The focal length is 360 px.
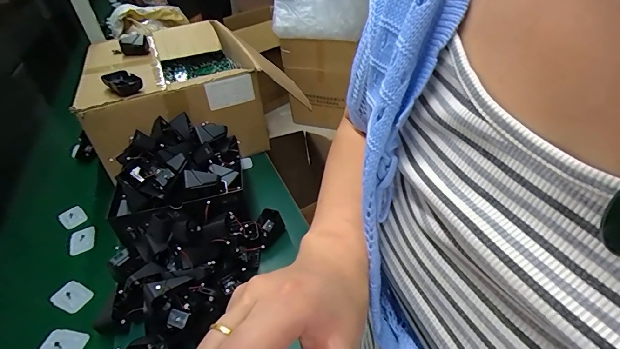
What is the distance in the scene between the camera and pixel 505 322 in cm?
15.8

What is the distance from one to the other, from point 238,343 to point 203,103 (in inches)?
26.43

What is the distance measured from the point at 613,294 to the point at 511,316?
1.59 inches

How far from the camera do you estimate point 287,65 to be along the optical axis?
2.17 metres

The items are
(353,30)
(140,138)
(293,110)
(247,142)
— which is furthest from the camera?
(293,110)

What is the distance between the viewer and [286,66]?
2159mm

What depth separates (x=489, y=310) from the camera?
6.47 inches

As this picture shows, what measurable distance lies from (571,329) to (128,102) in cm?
76.3

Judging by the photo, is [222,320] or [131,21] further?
[131,21]

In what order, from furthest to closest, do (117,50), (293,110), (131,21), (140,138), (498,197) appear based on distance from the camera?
(293,110), (131,21), (117,50), (140,138), (498,197)

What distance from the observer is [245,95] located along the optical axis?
2.618ft

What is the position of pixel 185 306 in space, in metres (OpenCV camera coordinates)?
(-0.170, 0.180, 0.495)

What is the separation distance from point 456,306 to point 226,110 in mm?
698

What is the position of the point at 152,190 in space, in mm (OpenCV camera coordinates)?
(-278, 27, 640)

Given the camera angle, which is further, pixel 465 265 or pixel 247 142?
pixel 247 142

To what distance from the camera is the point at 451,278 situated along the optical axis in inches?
7.17

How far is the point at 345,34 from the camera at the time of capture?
2.10 metres

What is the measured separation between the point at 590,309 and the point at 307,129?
8.184ft

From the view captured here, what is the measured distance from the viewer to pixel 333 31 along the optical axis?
202.8cm

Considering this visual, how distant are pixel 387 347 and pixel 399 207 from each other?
0.347 ft

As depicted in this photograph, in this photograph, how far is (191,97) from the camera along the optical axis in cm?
73.7

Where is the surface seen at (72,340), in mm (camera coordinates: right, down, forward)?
(-361, 252, 552)

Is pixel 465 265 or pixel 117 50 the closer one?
pixel 465 265
